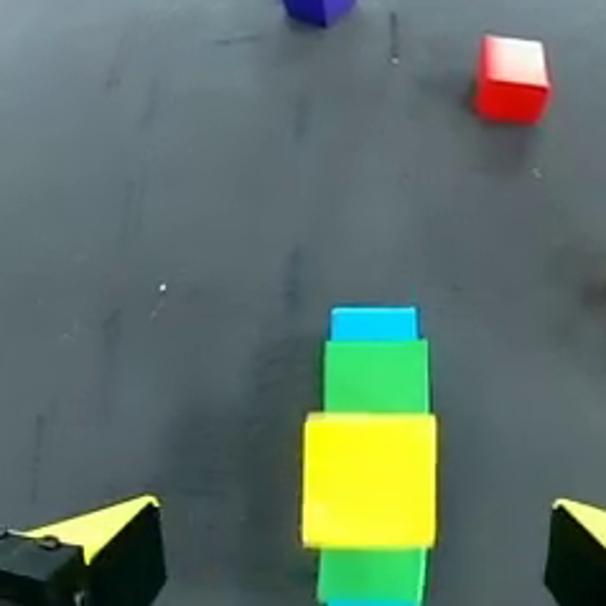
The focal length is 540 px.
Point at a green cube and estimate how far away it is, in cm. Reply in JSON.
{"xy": [370, 378], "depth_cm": 15.5}
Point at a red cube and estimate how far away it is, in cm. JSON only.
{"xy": [513, 82], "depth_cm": 22.1}
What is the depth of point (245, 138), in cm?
25.2
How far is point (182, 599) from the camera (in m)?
0.191
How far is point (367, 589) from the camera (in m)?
0.137
